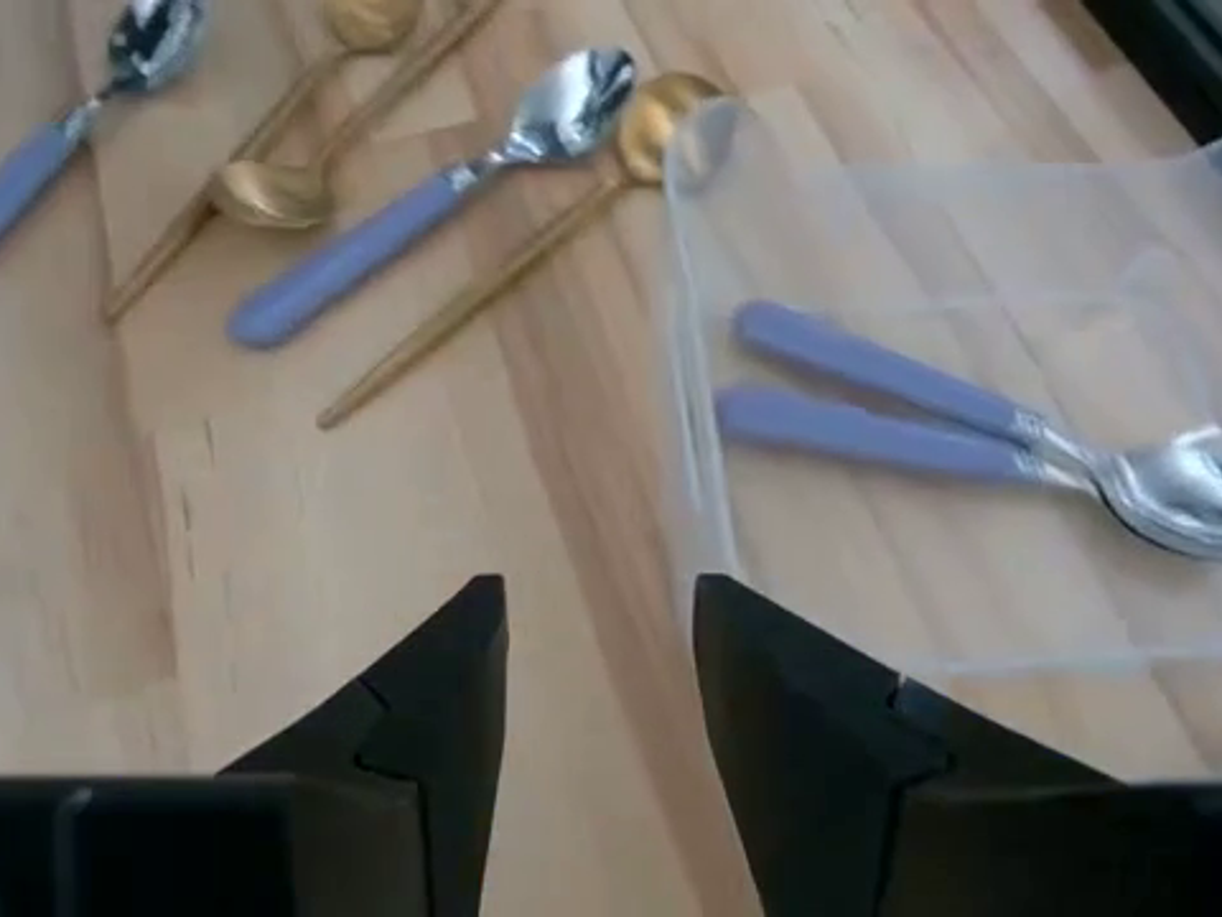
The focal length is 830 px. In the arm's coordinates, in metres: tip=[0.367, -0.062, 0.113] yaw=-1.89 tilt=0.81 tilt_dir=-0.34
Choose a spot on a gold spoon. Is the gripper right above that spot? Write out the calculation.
Gold spoon: pixel (673, 92)
Spot straight below the gripper: (568, 729)
Gap right in the image ≈ 0.038 m
Gap up in the image ≈ 0.205 m
Image right, in the arm's axes = (cos(yaw), sin(yaw)) = (cos(-1.89), sin(-1.89)) = (-0.314, -0.949)
Image up, in the arm's axes = (-sin(yaw), cos(yaw)) = (0.949, -0.314)
Move = gap right × image right + gap up × image up = 0.038 × (-0.314, -0.949) + 0.205 × (0.949, -0.314) = (0.183, -0.100) m
Goal = tip + move = (0.367, -0.062) + (0.183, -0.100) = (0.550, -0.162) m
Distance to move = √(0.183² + (-0.100)²) = 0.209 m
Lined up (within 0.02 m)? 0.209 ≥ 0.02, so no
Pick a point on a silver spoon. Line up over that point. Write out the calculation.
Silver spoon: pixel (1192, 497)
Spot straight below the gripper: (568, 729)
Gap right in the image ≈ 0.173 m
Gap up in the image ≈ 0.058 m
Image right, in the arm's axes = (cos(yaw), sin(yaw)) = (cos(-1.89), sin(-1.89)) = (-0.314, -0.949)
Image up, in the arm's axes = (-sin(yaw), cos(yaw)) = (0.949, -0.314)
Move = gap right × image right + gap up × image up = 0.173 × (-0.314, -0.949) + 0.058 × (0.949, -0.314) = (0.001, -0.182) m
Goal = tip + move = (0.367, -0.062) + (0.001, -0.182) = (0.368, -0.244) m
Distance to move = √(0.001² + (-0.182)²) = 0.182 m
Lined up already (within 0.02 m)? 0.182 ≥ 0.02, so no
